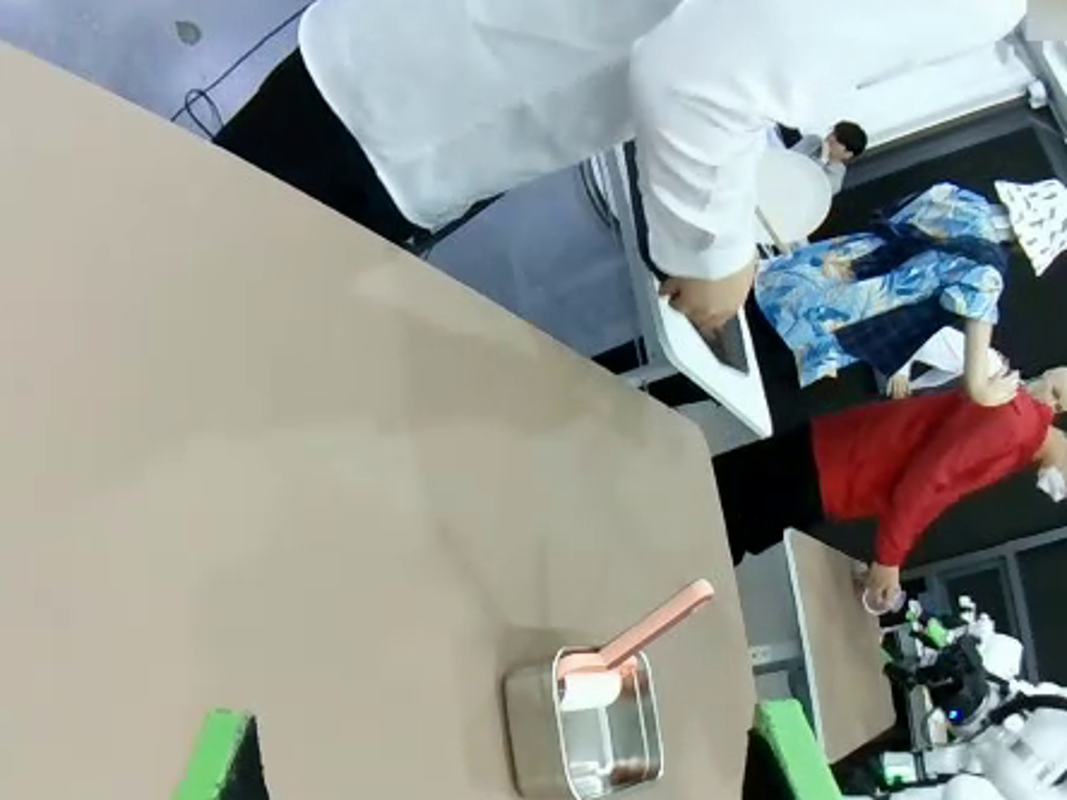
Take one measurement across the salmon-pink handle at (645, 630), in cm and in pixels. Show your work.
True size ≈ 11.0 cm
Edge pixels: (601, 662), (711, 584)
Apparent size = √((711 − 601)² + (662 − 584)²) = 135 px
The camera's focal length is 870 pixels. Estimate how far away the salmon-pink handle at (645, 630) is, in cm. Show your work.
Depth = focal length × true size ÷ apparent size = 870 × 11.0 ÷ 135 = 70.9 cm
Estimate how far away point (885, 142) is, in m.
4.361
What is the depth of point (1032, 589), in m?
4.197
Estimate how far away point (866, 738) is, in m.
2.389
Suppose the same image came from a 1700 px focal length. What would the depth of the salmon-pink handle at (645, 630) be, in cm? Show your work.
Depth = focal length × true size ÷ apparent size = 1700 × 11.0 ÷ 135 = 138.5 cm
